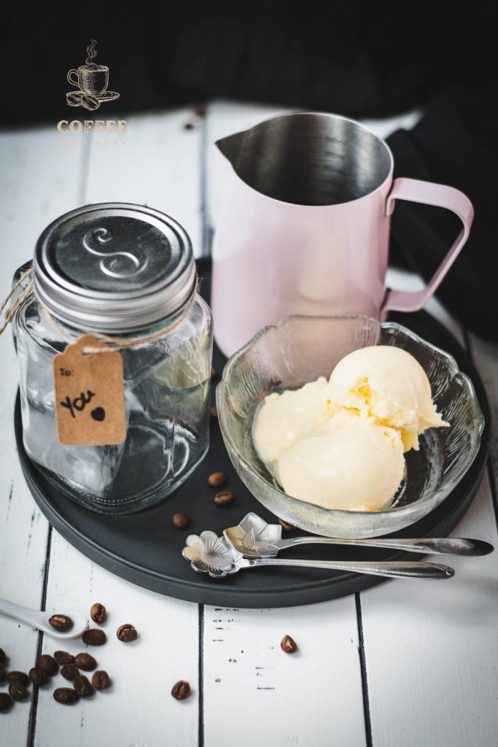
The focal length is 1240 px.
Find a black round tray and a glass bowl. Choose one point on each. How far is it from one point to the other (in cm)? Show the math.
Black round tray: at (261, 586), depth ≈ 62.7 cm
Glass bowl: at (317, 359), depth ≈ 72.2 cm
Offset across the image ≈ 12.1 cm
Depth offset = 72.2 - 62.7 = 9.5 cm
Total distance = √(offset across the image² + depth offset²) = √(12.1² + 9.5²) = 15.4 cm
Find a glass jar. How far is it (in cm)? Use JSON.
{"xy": [157, 369], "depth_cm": 63.6}
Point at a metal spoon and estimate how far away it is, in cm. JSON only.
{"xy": [234, 561], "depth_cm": 63.1}
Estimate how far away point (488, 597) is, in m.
0.651
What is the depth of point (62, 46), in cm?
89.7
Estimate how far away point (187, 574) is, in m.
0.632
